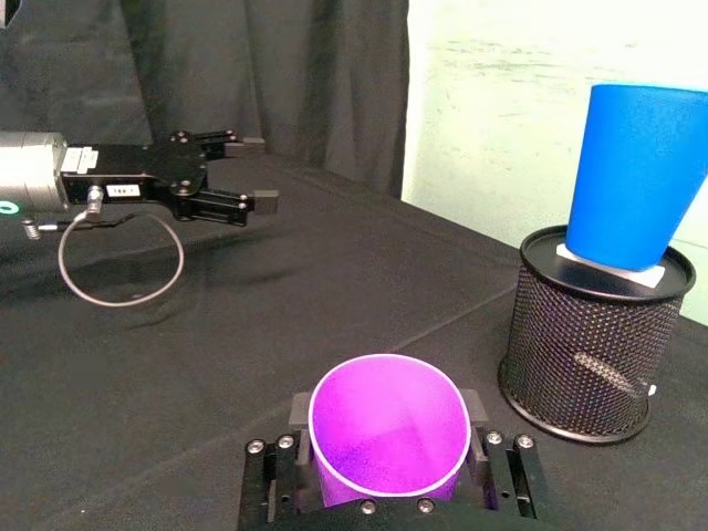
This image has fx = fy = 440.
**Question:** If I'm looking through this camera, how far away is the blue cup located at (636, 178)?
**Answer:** Close to 19.4 centimetres.

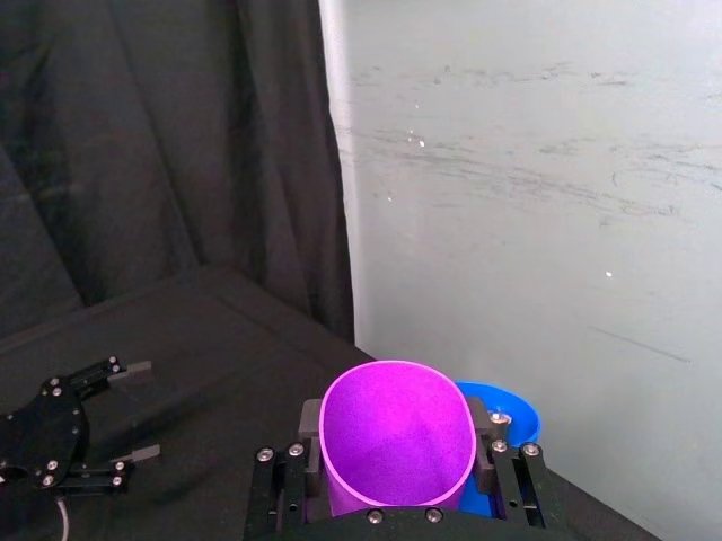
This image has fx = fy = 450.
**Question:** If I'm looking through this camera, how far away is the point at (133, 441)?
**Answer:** Close to 45.6 centimetres.

